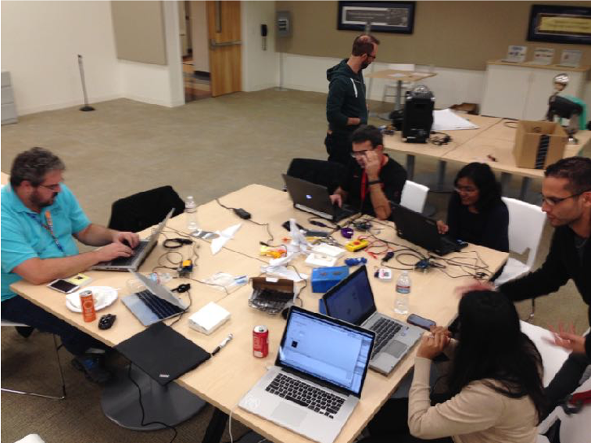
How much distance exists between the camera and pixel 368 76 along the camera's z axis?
7207 millimetres

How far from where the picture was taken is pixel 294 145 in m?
6.22

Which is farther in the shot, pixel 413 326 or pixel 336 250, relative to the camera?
pixel 336 250

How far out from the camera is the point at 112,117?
23.7ft

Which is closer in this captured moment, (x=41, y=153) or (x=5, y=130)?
(x=5, y=130)

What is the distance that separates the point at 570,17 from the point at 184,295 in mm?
6974

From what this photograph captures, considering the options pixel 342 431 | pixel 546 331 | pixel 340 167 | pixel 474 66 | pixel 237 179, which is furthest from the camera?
pixel 474 66

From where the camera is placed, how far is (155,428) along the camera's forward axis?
7.48 feet

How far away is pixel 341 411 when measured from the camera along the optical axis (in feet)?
5.11

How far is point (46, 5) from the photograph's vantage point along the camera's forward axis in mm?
2154

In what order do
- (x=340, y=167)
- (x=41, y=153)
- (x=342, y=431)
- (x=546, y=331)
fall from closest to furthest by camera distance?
(x=342, y=431) → (x=41, y=153) → (x=546, y=331) → (x=340, y=167)

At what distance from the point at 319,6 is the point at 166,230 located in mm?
7087

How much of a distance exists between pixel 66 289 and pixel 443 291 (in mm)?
1656

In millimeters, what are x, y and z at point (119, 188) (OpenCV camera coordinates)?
(-1735, -327, 4848)

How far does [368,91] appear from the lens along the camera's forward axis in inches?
340

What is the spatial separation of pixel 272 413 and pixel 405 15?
25.0ft

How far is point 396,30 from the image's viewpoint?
315 inches

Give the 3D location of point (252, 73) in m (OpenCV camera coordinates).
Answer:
(-0.80, -2.72, 9.09)

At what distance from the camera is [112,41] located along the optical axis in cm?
803

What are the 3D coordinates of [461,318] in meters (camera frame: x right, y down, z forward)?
(0.49, 0.28, 1.45)

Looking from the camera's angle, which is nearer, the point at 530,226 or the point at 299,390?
the point at 299,390

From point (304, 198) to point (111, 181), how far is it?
288 cm

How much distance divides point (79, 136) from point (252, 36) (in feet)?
13.0
